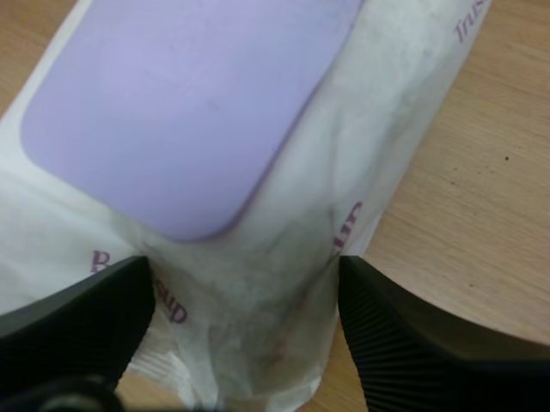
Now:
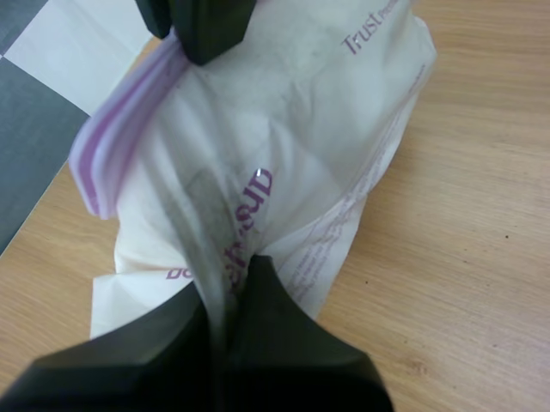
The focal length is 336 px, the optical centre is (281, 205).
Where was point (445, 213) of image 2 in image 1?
[437, 124]
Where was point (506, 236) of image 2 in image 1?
[506, 157]
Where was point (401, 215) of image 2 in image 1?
hidden
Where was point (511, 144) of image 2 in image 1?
[530, 51]
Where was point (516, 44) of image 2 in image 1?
out of view
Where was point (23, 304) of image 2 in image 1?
out of view
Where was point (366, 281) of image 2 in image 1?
hidden
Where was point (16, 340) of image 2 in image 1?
out of view
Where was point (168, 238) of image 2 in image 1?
moved
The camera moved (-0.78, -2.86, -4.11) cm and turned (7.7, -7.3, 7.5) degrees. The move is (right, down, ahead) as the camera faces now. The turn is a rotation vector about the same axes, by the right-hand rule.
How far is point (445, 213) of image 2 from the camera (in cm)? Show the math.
In image 1: (437, 124)
Lens distortion: small
Without the rotation = (437, 124) rotated by (-7.7, 7.3, -7.5) degrees = (477, 144)
Disparity in y = 144 - 213 = -69 px
Pixels from centre = 144 - 205 = -61 px
Depth = (focal length · move down - pixels from centre · move ahead) / disparity = (336 · (-2.86) - (-61) · (-4.11)) / (-69) = (-960.96 - 250.71) / (-69) = -1211.67 / (-69) = 17.6 cm
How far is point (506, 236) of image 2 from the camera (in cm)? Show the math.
In image 1: (506, 157)
Lens distortion: small
Without the rotation = (506, 157) rotated by (-7.7, 7.3, -7.5) degrees = (563, 166)
Disparity in y = 166 - 236 = -70 px
Pixels from centre = 166 - 205 = -39 px
Depth = (focal length · move down - pixels from centre · move ahead) / disparity = (336 · (-2.86) - (-39) · (-4.11)) / (-70) = (-960.96 - 160.29) / (-70) = -1121.25 / (-70) = 16.0 cm
